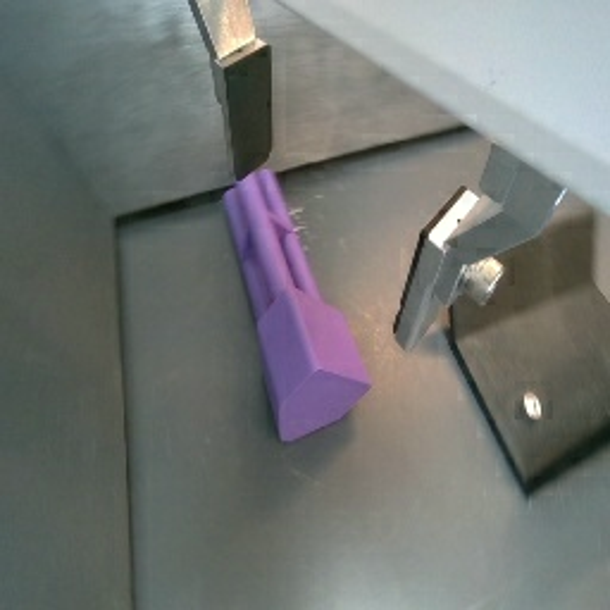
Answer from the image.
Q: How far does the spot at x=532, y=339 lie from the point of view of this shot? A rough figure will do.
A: 10 inches
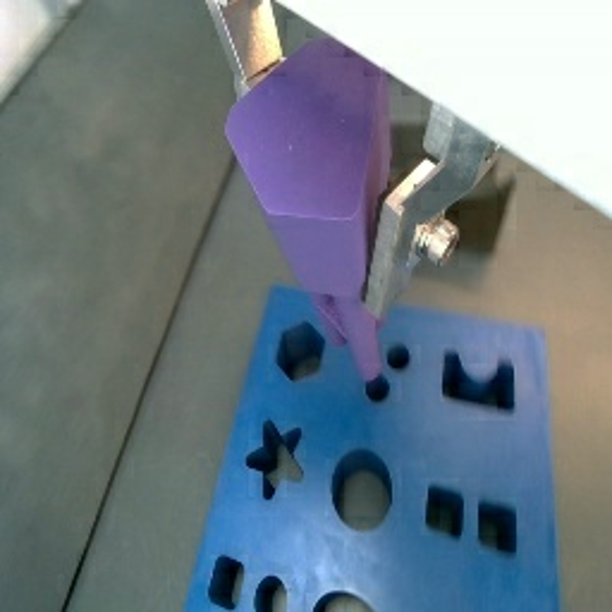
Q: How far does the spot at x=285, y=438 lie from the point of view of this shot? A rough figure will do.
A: 12 inches
